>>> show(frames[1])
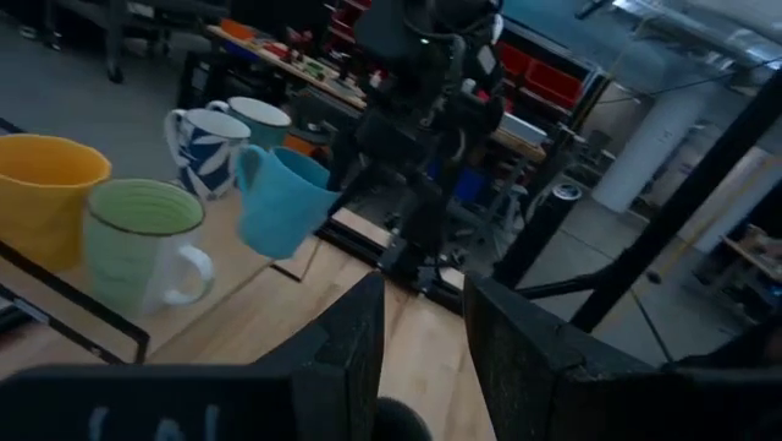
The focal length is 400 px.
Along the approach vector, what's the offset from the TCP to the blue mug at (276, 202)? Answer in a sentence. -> Measured along the approach axis, the fingertips are short of the blue mug at (276, 202) by 28.4 cm.
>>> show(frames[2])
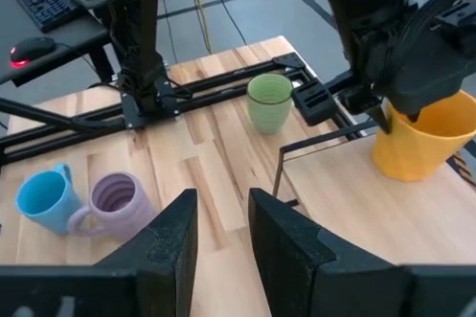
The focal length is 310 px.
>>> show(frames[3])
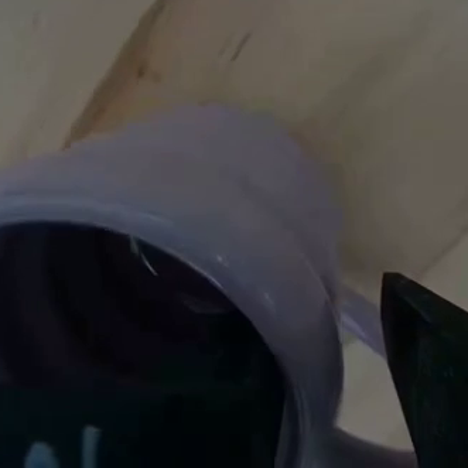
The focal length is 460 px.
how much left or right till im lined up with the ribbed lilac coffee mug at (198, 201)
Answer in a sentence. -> The sideways correction needed to align the end effector with the ribbed lilac coffee mug at (198, 201) is 2.8 cm to the left.
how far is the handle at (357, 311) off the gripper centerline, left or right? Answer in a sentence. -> Compared with the fingertips, the handle at (357, 311) sits off to the side by 1.3 cm to the right.
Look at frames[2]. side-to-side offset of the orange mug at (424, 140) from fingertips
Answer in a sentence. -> Seen from the wrist camera, the orange mug at (424, 140) is offset from the fingertips by 23.2 cm to the right.
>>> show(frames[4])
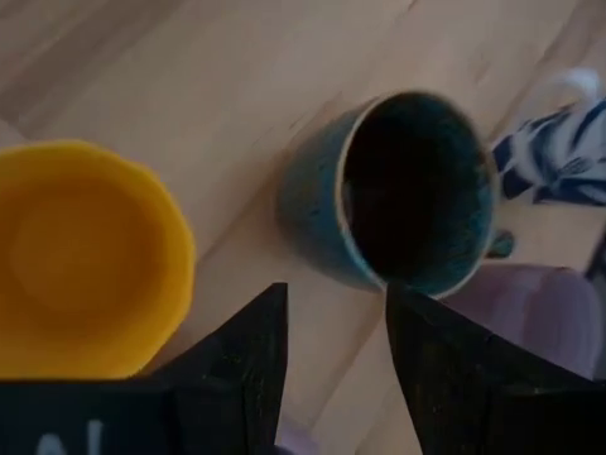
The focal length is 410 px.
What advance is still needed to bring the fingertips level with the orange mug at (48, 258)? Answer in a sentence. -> The along-axis distance from the fingertips to the orange mug at (48, 258) works out to 10.1 cm.
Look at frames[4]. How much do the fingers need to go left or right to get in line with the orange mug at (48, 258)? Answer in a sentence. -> With respect to the gripper tips, the lateral displacement of the orange mug at (48, 258) is 14.7 cm to the left.
